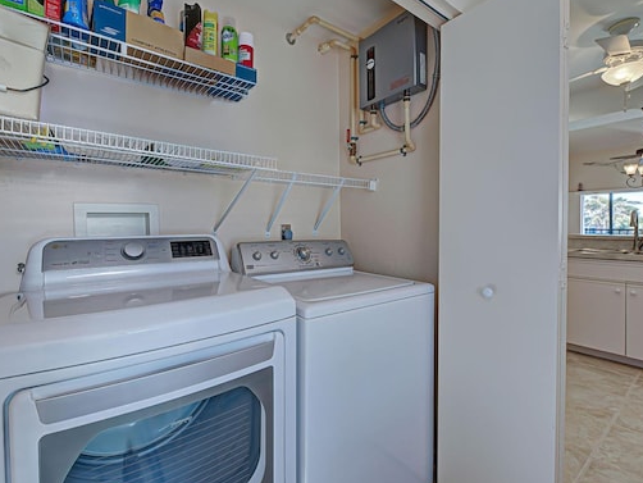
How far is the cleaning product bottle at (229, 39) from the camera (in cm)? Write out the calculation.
Endpoints: (229, 17), (229, 60)
Actual span ≈ 19.6 cm
Span in the image = 60 - 17 = 43 px
Focal length ≈ 330 px
Distance = focal length · actual span / span in the image = 330 · 19.6 / 43 = 150.4 cm
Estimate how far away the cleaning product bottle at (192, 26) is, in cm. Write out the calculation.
Endpoints: (195, 2), (195, 49)
Actual span ≈ 20.2 cm
Span in the image = 49 - 2 = 47 px
Distance = focal length · actual span / span in the image = 330 · 20.2 / 47 = 141.8 cm
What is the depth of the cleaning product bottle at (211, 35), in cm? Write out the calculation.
Endpoints: (210, 10), (210, 55)
Actual span ≈ 19.2 cm
Span in the image = 55 - 10 = 45 px
Distance = focal length · actual span / span in the image = 330 · 19.2 / 45 = 140.8 cm
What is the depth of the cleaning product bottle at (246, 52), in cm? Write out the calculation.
Endpoints: (246, 31), (246, 67)
Actual span ≈ 16.5 cm
Span in the image = 67 - 31 = 36 px
Distance = focal length · actual span / span in the image = 330 · 16.5 / 36 = 151.2 cm
